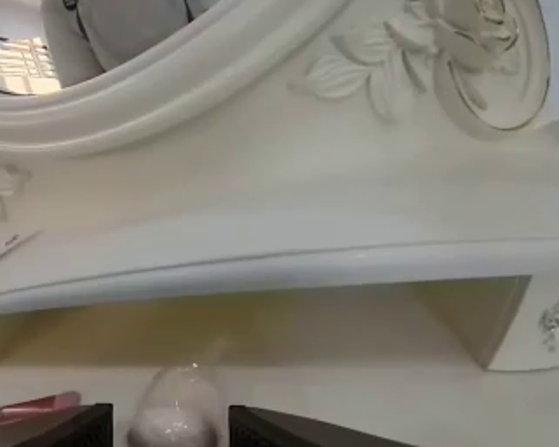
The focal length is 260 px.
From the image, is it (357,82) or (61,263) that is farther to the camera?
(357,82)

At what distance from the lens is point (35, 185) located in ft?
0.531

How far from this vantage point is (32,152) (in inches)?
5.58

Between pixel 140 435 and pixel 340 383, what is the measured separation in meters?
0.114

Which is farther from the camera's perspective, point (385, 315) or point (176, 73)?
point (385, 315)

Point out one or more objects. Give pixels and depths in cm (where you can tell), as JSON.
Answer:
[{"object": "small clear egg-shaped case", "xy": [175, 435]}, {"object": "pencil", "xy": [20, 409], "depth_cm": 8.7}]

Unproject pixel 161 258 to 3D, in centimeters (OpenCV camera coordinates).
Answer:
(-4.3, 1.2, 9.1)

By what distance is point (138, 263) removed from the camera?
8.9 cm

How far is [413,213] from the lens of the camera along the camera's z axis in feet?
0.361

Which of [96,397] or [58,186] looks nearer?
[96,397]

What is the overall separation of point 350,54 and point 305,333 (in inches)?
7.11

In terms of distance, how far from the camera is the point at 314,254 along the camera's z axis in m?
0.086

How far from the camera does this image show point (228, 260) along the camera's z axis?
0.087 meters

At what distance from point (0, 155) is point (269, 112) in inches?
8.61

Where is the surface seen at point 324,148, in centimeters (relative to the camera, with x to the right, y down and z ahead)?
(3.1, -4.9, 18.6)

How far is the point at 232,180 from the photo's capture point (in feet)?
0.600

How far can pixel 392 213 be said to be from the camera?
0.365 feet

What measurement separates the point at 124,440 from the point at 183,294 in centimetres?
10.0
